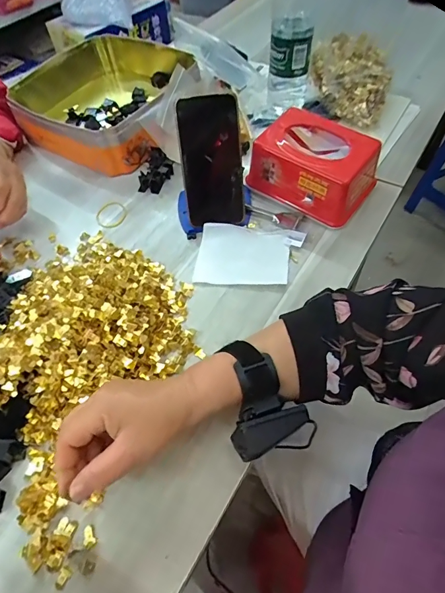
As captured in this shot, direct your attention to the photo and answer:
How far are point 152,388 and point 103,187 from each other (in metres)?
0.385

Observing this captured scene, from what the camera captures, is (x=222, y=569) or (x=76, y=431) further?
(x=222, y=569)

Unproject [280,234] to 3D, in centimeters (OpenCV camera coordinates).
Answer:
(7.6, -8.1, 49.7)

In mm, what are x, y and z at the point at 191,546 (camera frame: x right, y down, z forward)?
(-26, 209, 322)

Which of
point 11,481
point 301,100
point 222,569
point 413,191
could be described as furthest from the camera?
point 413,191

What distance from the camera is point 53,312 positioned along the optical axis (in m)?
0.398

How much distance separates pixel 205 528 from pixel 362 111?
577 mm

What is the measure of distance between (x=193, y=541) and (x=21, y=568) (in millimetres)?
144

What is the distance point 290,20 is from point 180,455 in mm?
612

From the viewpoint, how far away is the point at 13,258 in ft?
1.686

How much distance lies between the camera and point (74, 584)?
0.307m

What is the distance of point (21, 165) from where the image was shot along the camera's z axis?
63.8 centimetres

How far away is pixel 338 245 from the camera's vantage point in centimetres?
48.6

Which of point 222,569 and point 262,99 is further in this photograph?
point 222,569

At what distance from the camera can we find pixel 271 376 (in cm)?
33.8

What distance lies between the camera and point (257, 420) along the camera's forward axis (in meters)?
0.333

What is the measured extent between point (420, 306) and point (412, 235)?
1069 millimetres

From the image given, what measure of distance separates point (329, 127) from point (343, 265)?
181 mm

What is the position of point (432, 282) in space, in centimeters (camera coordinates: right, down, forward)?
(71.3, -4.8, 130.2)

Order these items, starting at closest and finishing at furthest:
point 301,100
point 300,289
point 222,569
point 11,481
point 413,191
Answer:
point 11,481 → point 300,289 → point 301,100 → point 222,569 → point 413,191

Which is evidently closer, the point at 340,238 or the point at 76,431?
the point at 76,431

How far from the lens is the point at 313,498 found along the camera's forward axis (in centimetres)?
47.9

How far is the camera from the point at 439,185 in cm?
122.9
